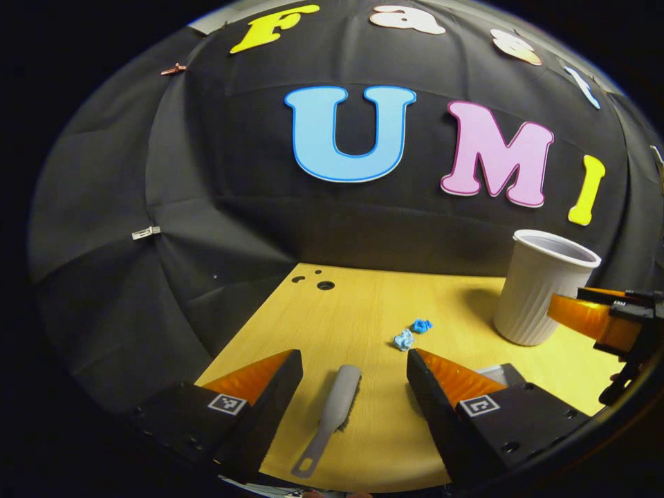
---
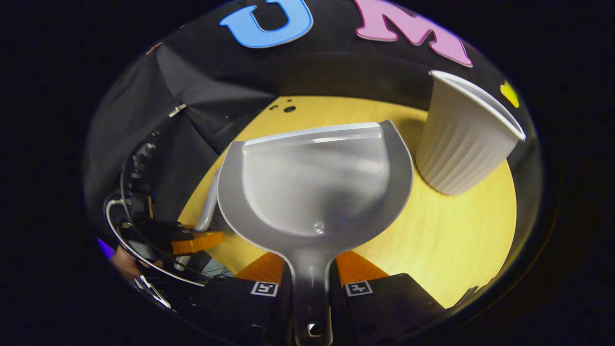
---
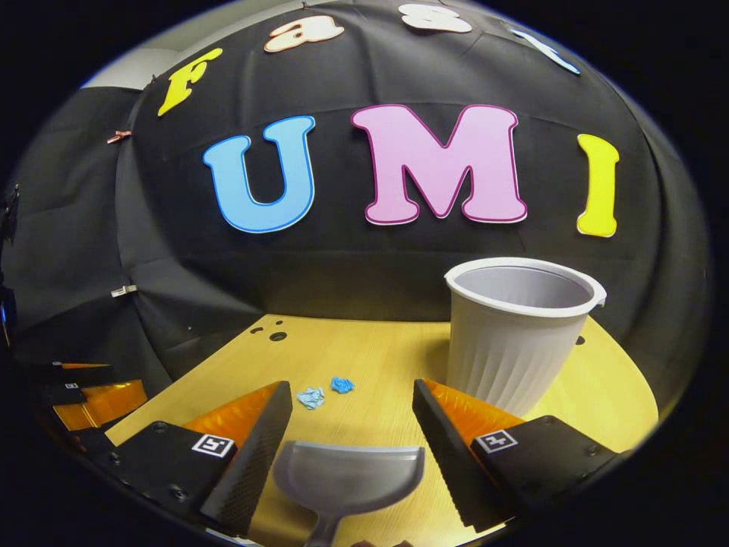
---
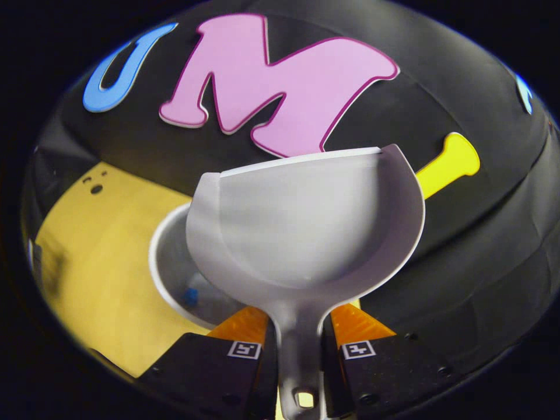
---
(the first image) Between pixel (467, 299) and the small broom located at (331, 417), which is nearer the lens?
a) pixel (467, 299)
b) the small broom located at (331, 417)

b

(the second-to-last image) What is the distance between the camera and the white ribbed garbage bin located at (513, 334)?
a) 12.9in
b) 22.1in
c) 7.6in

c

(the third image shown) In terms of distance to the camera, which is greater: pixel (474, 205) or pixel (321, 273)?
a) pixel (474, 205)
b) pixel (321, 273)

b

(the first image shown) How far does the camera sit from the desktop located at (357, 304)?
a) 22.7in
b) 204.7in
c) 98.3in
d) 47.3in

a

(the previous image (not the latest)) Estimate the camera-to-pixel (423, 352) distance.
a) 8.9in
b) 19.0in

b

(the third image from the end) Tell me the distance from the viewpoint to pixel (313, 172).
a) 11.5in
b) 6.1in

b

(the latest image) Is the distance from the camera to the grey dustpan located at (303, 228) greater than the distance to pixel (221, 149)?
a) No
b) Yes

a

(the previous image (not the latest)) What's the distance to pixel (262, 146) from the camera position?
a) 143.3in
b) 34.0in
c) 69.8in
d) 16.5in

d

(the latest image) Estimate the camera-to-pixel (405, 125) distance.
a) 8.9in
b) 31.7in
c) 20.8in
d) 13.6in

a

